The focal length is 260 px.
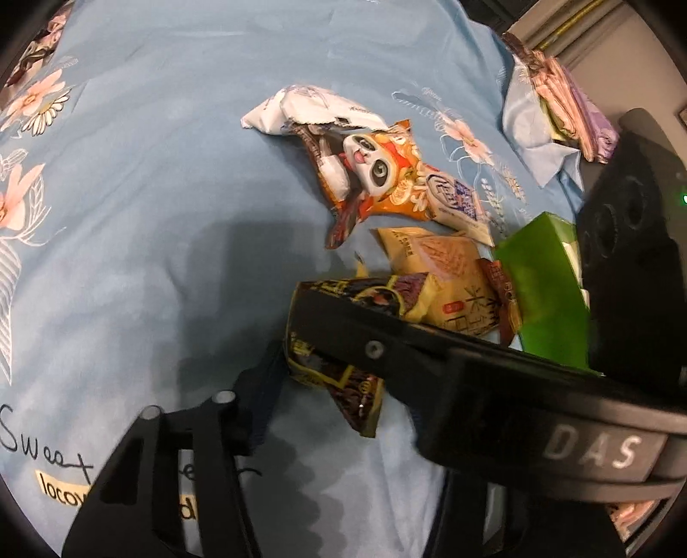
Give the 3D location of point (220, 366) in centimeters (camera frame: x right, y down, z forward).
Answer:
(-5.5, 3.8, 10.3)

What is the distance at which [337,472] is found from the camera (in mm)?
103

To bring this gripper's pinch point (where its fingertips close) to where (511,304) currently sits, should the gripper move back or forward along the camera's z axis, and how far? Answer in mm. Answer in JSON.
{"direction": "forward", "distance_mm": 22}

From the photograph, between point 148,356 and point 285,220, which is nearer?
point 148,356

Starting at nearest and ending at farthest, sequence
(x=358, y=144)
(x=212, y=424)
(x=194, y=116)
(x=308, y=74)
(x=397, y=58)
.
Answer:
(x=212, y=424)
(x=358, y=144)
(x=194, y=116)
(x=308, y=74)
(x=397, y=58)

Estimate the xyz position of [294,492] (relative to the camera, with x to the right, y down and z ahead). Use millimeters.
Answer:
(-23, 98, 91)

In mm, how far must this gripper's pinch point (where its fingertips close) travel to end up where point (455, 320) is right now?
63

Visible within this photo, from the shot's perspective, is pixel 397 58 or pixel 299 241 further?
pixel 397 58

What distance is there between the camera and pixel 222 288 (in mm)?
116

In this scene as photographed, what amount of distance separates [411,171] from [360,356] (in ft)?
0.412

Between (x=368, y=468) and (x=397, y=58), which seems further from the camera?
(x=397, y=58)

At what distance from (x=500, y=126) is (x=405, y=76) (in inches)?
12.40

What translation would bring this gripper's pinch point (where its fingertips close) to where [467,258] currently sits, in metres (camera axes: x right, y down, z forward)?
(0.079, -0.049, 0.025)

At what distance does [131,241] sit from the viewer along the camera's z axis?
0.101 metres

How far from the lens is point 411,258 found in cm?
14.4

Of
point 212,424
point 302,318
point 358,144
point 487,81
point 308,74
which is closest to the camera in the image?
point 212,424

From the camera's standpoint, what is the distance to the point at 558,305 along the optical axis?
0.520 feet

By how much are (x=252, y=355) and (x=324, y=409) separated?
0.042m

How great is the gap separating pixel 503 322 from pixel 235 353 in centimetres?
15.7

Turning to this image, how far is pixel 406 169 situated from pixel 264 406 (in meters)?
0.137

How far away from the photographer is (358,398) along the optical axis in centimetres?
8.6

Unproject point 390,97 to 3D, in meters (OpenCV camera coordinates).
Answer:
(0.057, -0.227, 0.265)

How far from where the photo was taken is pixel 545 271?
16.9 cm

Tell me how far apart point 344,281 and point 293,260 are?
0.043 meters

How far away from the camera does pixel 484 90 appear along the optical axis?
408mm

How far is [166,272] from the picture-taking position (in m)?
0.106

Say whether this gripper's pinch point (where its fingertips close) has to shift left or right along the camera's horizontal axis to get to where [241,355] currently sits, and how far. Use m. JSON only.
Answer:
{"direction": "left", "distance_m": 0.046}
